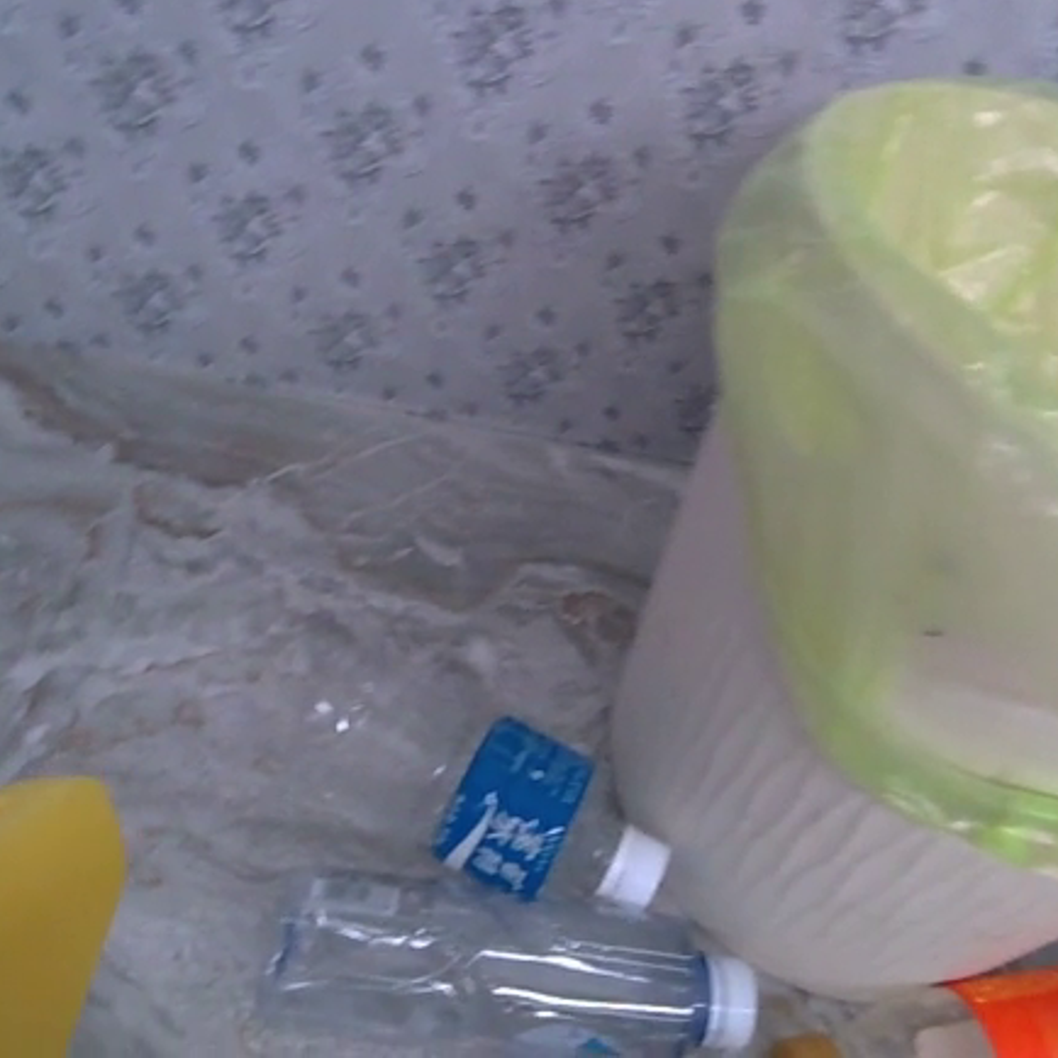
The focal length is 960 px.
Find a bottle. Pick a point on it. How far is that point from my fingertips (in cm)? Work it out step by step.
Where the fingertips would meet: pixel (593, 834), depth ≈ 9.3 cm
Bottle: pixel (398, 961), depth ≈ 35.2 cm
Forward = object depth - fingertip depth = 35.2 - 9.3 = 25.9 cm
Right of the fingertips ≈ -6.8 cm
Down from the fingertips ≈ 14.5 cm
Distance = √(forward² + right² + down²) = √(25.9² + (-6.8)² + 14.5²) = 30.5 cm
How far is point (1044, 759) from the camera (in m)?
0.23
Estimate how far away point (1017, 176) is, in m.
0.39
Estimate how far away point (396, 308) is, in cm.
56.9
